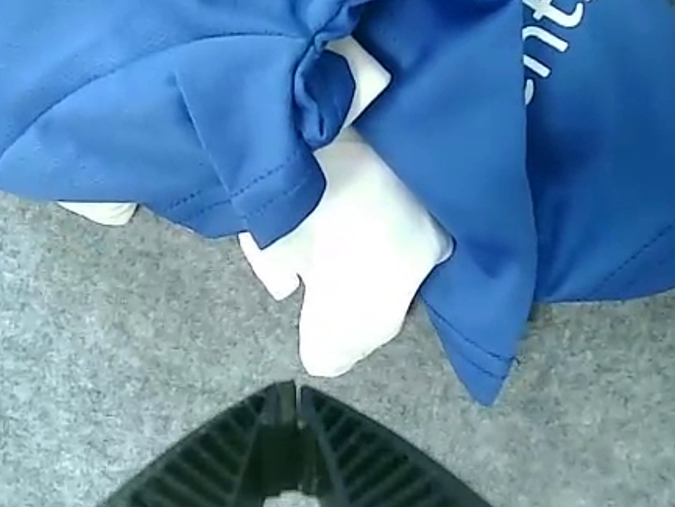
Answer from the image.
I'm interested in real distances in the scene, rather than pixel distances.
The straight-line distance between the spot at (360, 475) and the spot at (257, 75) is 3.9 in.
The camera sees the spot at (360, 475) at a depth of 4.1 in.
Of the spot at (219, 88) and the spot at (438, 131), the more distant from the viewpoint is the spot at (438, 131).
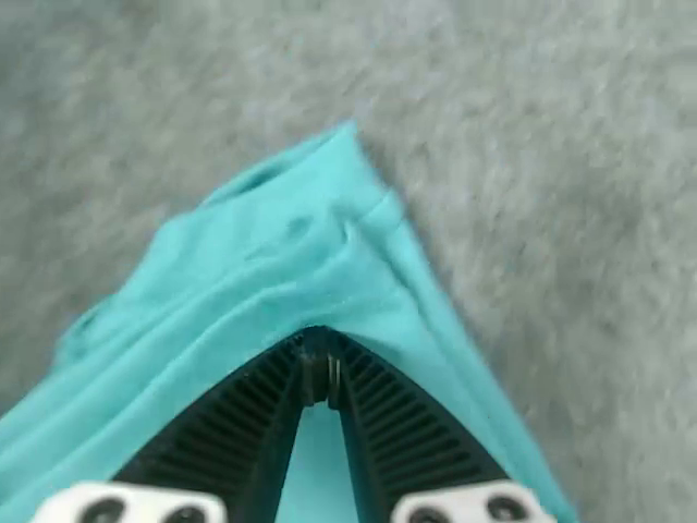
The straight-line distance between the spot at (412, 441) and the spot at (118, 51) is 4.6 in.
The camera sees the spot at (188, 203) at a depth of 5.2 in.
